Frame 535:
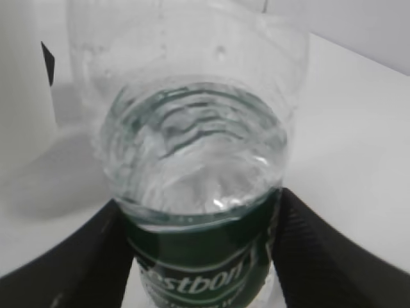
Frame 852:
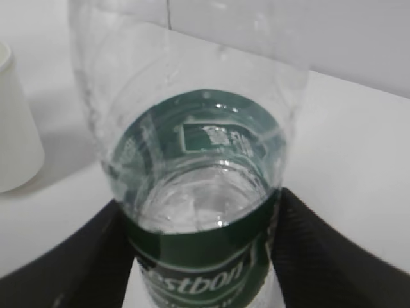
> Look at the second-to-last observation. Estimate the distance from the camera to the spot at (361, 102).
12.2 inches
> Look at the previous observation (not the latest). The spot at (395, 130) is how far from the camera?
10.8 inches
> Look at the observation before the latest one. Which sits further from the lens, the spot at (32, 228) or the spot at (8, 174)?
the spot at (8, 174)
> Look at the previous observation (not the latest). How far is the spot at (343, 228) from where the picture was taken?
7.4 inches
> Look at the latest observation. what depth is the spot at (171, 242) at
3.2 inches
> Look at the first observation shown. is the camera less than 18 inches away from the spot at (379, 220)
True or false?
true
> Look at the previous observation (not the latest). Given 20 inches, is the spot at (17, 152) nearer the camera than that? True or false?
true
